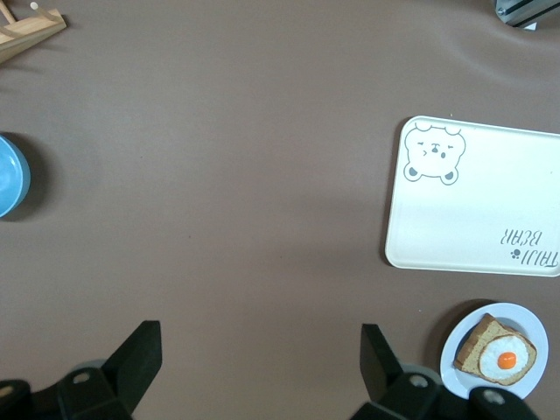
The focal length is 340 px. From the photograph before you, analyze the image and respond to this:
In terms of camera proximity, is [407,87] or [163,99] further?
[407,87]

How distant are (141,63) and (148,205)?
21.8 cm

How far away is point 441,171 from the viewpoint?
1.959ft

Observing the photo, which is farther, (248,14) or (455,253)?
(455,253)

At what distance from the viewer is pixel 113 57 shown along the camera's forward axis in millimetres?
509

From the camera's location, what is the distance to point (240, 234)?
22.40 inches

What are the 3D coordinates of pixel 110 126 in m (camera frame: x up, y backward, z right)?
(0.135, -0.521, -0.266)

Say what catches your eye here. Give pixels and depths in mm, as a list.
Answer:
- plate (526, 316): 621 mm

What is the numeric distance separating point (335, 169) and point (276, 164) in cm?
10.0

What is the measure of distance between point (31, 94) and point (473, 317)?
0.82 meters

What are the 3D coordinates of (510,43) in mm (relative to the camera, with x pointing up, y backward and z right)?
(297, -586, 397)

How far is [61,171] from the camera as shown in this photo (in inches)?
20.50

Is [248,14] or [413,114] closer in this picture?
[248,14]

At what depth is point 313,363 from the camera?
24.27 inches

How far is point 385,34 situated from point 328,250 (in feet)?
1.23

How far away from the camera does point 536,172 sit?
0.62 m

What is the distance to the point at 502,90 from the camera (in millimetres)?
596

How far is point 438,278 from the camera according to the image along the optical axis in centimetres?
62.7
